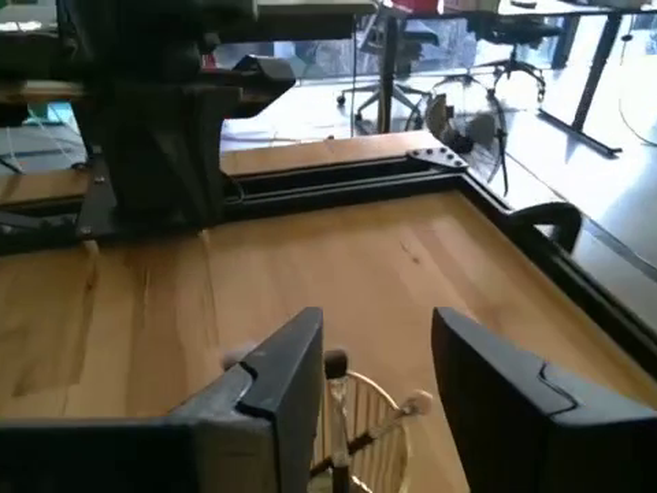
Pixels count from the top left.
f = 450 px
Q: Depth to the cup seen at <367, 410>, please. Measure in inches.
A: I'd estimate 11.8 in.
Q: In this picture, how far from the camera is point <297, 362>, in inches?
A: 2.9 in, roughly.
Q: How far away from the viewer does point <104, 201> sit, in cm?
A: Roughly 46.7 cm from the viewpoint.
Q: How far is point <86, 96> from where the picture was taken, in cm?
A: 22.5 cm, roughly.
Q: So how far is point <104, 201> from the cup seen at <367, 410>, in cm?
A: 34.7 cm
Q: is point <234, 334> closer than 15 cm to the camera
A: no
